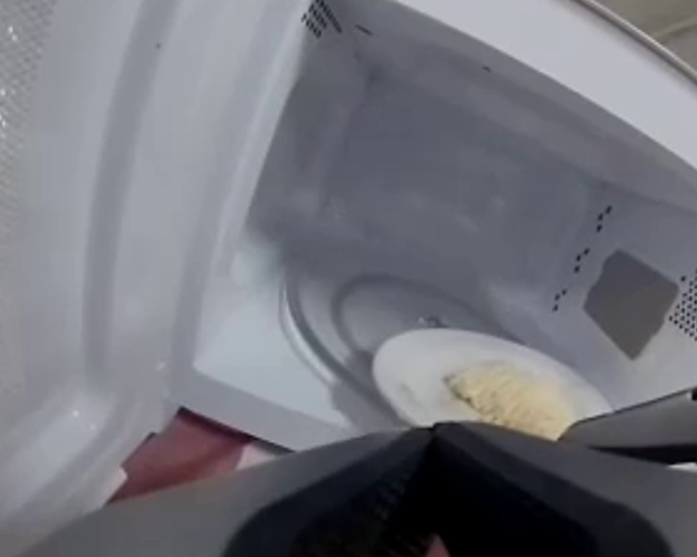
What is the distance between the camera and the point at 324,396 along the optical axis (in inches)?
7.35

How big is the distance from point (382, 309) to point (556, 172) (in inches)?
9.58

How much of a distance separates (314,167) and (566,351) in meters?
0.302

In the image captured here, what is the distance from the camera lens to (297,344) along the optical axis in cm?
21.2

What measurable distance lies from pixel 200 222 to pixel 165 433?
4.56 inches

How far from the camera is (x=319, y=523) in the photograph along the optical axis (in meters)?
0.068

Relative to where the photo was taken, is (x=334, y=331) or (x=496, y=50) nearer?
(x=496, y=50)

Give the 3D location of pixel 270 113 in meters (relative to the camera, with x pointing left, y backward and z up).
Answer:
(0.032, -0.139, 0.064)

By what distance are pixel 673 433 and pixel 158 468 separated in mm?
214

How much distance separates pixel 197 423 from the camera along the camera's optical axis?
0.195m

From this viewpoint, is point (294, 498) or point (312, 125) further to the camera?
point (312, 125)

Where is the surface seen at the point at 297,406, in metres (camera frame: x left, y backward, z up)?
(0.025, -0.176, -0.060)

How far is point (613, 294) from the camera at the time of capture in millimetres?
284

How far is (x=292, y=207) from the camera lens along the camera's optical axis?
33.8 cm

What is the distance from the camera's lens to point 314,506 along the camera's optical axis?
0.231 feet

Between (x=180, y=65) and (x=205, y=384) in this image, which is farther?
(x=205, y=384)

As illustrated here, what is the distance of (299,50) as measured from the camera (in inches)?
5.31

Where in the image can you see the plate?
[416,366]
